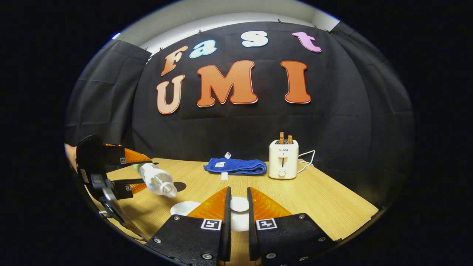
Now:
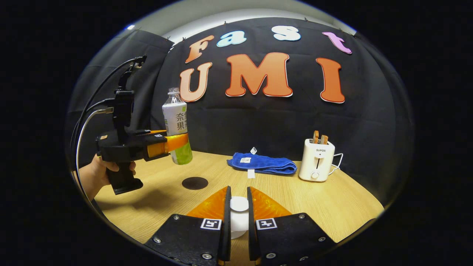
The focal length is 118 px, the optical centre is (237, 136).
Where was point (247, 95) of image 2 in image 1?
[216, 105]
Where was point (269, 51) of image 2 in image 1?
[236, 60]
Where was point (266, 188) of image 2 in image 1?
[237, 188]
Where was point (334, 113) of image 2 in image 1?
[301, 113]
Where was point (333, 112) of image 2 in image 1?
[299, 112]
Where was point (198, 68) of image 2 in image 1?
[173, 80]
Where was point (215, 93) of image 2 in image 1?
[188, 104]
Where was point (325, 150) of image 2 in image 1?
[288, 149]
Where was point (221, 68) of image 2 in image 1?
[192, 80]
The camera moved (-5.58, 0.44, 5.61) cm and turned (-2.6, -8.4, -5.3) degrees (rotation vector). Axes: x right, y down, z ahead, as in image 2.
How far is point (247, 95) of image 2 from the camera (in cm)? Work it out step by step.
Match in image 1: (216, 105)
Lens distortion: too large to triangulate
Depth by eye ≈ 56.2 cm
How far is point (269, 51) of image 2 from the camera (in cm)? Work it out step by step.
Match in image 1: (236, 60)
Lens distortion: too large to triangulate
Depth by eye ≈ 47.6 cm
